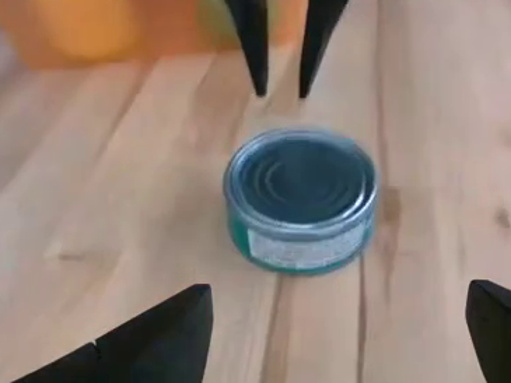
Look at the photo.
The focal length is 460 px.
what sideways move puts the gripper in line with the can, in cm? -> left 1.5
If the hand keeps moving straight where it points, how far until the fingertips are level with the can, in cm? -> 13.1
